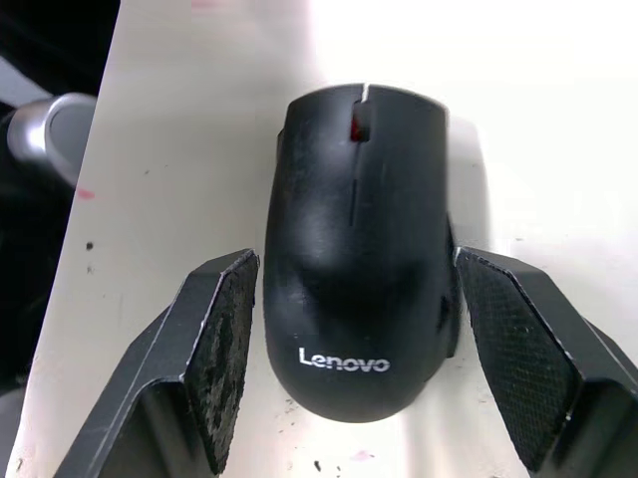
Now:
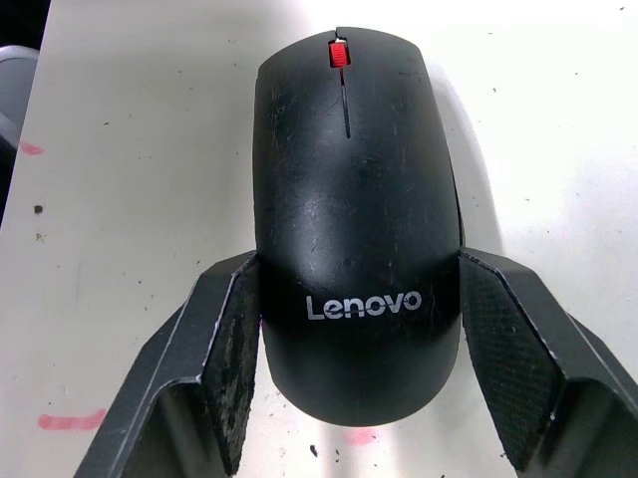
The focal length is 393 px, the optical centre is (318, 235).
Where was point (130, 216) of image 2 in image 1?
[165, 253]
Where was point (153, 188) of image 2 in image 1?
[185, 229]
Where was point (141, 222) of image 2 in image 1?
[174, 259]
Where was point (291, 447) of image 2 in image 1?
[297, 462]
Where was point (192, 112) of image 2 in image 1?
[220, 162]
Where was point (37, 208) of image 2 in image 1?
[88, 245]
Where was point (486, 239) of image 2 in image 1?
hidden
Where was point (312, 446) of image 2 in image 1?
[316, 462]
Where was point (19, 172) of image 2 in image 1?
[75, 214]
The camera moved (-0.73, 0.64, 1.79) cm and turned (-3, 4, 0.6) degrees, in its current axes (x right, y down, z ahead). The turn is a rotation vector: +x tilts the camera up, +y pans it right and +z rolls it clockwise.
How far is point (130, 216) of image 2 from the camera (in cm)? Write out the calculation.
Match in image 1: (165, 253)
Lens distortion: small
Corrected for the turn = (165, 253) rotated by (3, -4, -0.6) degrees = (133, 234)
Disparity in y = 234 - 216 = 18 px
Pixels from centre = 234 - 235 = -1 px
Depth = (focal length * move down - pixels from centre * move ahead) / disparity = (393 * 0.64 - (-1) * 1.79) / 18 = (251.52 - (-1.79)) / 18 = 253.31 / 18 = 14.1 cm
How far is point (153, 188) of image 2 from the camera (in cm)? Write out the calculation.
Match in image 1: (185, 229)
Lens distortion: small
Corrected for the turn = (185, 229) rotated by (3, -4, -0.6) degrees = (153, 210)
Disparity in y = 210 - 188 = 22 px
Pixels from centre = 210 - 235 = -25 px
Depth = (focal length * move down - pixels from centre * move ahead) / disparity = (393 * 0.64 - (-25) * 1.79) / 22 = (251.52 - (-44.75)) / 22 = 296.27 / 22 = 13.5 cm
